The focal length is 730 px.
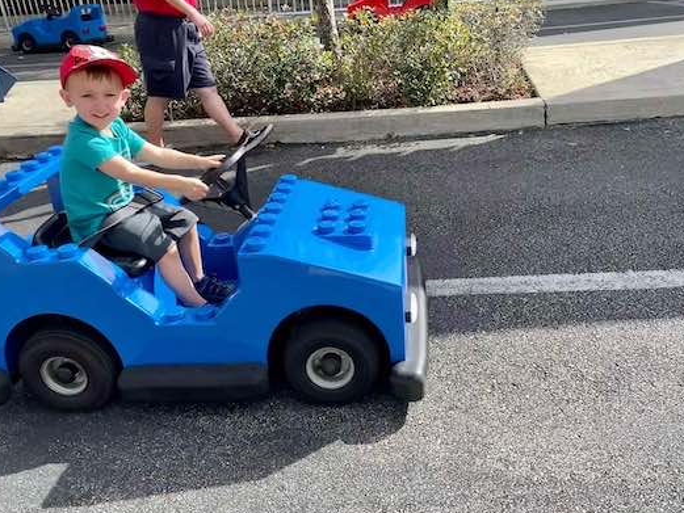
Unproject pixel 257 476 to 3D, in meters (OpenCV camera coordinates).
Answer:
(-0.27, 0.71, 2.38)

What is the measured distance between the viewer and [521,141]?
5219mm

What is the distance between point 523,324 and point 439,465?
0.92m

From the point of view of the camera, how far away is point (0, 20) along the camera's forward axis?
15070 mm

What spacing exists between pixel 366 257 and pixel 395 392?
0.47m

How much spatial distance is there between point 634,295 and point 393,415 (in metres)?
1.31

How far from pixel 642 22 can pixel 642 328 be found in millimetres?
9035

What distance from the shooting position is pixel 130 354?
8.60 ft

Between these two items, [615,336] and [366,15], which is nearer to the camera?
[615,336]

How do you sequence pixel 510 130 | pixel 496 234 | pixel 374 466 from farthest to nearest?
pixel 510 130 → pixel 496 234 → pixel 374 466

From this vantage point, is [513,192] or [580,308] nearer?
[580,308]

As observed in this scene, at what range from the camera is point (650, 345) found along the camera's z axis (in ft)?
9.35

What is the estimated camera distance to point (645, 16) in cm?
1121

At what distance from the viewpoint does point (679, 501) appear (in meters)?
2.13

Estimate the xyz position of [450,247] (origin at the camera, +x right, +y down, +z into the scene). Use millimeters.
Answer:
(570, -48, 3822)

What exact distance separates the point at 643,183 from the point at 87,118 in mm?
3201

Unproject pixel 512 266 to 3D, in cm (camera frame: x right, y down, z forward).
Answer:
(83, 5, 355)

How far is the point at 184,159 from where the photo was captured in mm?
2853

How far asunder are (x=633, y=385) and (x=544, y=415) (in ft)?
1.25

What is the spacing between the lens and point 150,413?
2.72 metres

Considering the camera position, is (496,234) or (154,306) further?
(496,234)

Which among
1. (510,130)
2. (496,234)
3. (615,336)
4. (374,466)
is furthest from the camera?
(510,130)

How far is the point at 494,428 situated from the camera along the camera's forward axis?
2.50 metres
